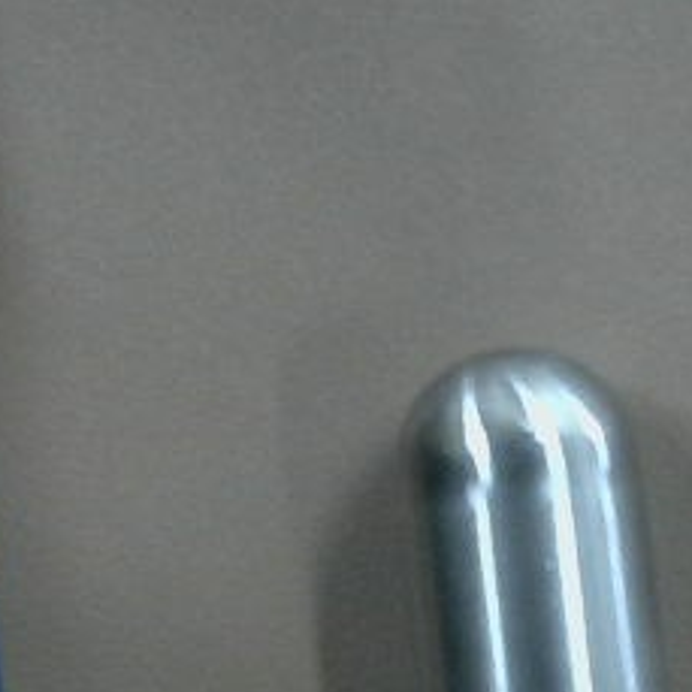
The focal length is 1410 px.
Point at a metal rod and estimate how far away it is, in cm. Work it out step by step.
Location: (527, 481)
Edge pixels: (442, 660), (652, 636)
Size in pixels = √((652 - 442)² + (660 - 636)²) = 211 px
Physical size ≈ 2.1 cm
Distance = focal length × physical size / size in pixels = 1410 × 2.1 / 211 = 14.0 cm
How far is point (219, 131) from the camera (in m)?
0.153
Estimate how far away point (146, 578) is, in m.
0.151
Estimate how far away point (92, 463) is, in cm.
15.2
